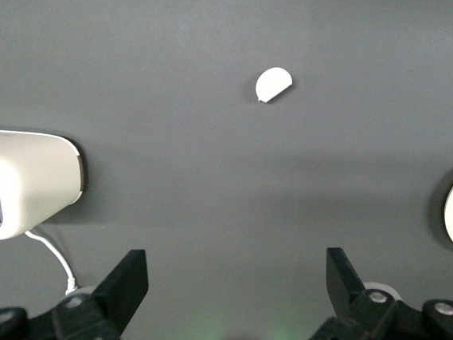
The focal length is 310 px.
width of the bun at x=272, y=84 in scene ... 4.5 cm.
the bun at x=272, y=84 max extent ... 6.4 cm.
